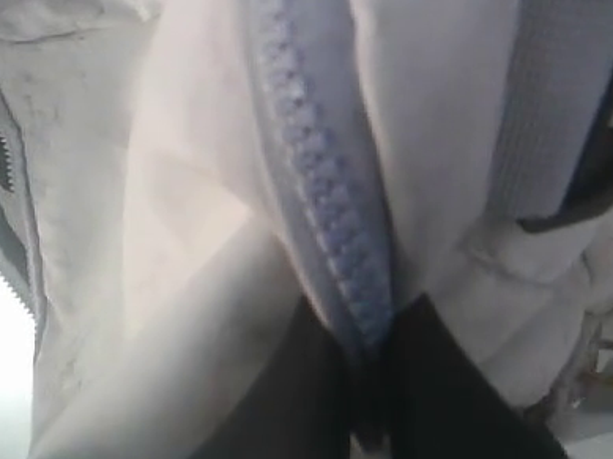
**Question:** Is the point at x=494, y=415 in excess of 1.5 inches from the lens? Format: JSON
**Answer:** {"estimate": true}

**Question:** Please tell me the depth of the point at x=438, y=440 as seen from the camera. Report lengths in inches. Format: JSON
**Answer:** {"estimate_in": 3.1}

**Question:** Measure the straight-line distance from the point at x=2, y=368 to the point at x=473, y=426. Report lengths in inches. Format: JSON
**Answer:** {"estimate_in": 23.5}

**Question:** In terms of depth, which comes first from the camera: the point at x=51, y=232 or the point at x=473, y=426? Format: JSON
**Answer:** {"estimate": "point at x=473, y=426"}

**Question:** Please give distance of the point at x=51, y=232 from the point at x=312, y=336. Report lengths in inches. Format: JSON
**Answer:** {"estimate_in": 12.2}

